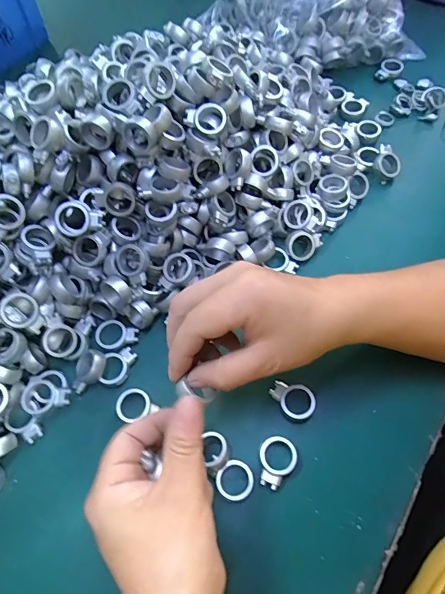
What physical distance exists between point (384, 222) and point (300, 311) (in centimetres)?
20.3

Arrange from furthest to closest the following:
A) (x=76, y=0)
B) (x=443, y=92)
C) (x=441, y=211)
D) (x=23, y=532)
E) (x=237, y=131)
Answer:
(x=76, y=0), (x=443, y=92), (x=441, y=211), (x=237, y=131), (x=23, y=532)

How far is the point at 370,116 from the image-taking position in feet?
1.45

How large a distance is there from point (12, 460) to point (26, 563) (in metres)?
0.07

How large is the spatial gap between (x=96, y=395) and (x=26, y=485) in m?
0.08

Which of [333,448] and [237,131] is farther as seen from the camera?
[237,131]

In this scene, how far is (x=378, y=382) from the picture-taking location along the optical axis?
0.31 meters

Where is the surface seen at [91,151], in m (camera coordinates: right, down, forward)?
(-0.106, -0.117, 0.320)

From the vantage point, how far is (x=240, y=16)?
459 mm

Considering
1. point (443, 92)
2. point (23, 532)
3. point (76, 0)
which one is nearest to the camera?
point (23, 532)

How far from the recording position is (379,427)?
11.66 inches

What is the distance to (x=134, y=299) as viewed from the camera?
321 mm

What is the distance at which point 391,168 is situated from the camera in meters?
0.40

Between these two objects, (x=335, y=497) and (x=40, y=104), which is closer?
(x=335, y=497)

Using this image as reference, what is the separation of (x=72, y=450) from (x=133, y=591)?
0.13 metres

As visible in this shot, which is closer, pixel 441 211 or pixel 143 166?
pixel 143 166

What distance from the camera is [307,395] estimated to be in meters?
0.30

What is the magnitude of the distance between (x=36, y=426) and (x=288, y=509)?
193 millimetres

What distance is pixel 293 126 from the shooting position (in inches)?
13.75

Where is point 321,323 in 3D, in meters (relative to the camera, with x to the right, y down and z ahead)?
(0.058, 0.016, 0.233)

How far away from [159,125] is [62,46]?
502 mm

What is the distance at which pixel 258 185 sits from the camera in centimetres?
34.7

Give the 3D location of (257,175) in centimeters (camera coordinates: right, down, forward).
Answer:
(3.1, -10.5, 34.3)
